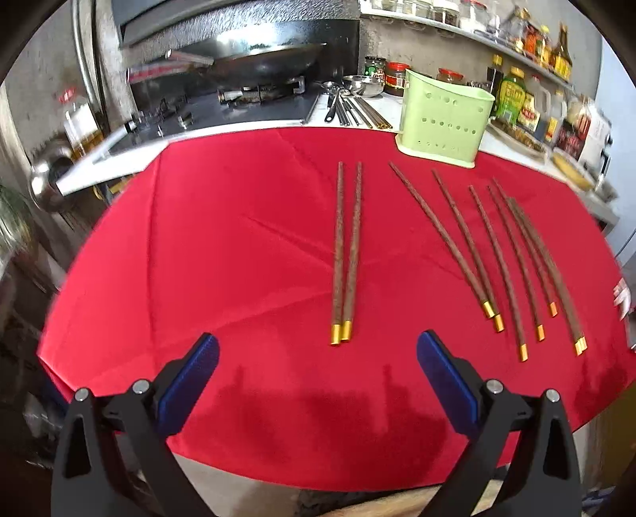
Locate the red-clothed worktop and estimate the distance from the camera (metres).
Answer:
(222, 238), 0.245 metres

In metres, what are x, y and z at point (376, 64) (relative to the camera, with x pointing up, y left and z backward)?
(0.623, -0.181, -0.543)

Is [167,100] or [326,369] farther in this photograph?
[167,100]

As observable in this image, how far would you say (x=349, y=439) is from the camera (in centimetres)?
13.5

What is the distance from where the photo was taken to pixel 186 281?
21.4cm

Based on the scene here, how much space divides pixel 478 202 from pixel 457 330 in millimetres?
197

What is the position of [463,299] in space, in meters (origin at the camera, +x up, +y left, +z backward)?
(-0.029, -0.134, -0.195)

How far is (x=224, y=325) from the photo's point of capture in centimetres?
18.8

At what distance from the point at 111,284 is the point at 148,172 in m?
0.255

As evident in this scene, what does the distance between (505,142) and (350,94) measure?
0.449 metres

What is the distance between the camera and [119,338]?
0.175 metres

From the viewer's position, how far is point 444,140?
1.016 feet

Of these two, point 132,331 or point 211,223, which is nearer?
point 132,331

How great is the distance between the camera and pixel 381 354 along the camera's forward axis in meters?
0.172

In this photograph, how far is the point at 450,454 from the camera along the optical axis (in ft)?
0.391

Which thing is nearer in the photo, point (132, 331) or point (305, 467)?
point (305, 467)

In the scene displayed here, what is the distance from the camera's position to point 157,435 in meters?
0.045

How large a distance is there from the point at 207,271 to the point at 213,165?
214mm
